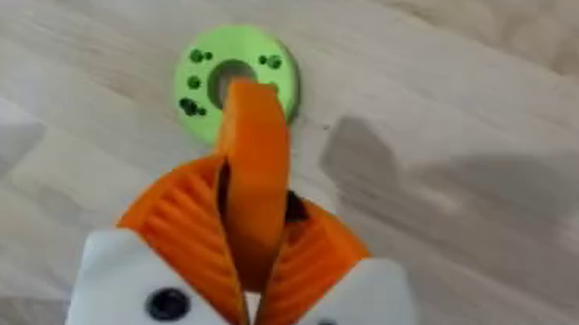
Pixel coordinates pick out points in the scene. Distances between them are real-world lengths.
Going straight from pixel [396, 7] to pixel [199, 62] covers 14 cm.
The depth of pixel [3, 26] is 46 cm.
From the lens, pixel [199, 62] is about 41 cm away.
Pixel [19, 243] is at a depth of 45 cm.
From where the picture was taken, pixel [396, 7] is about 41 cm away.
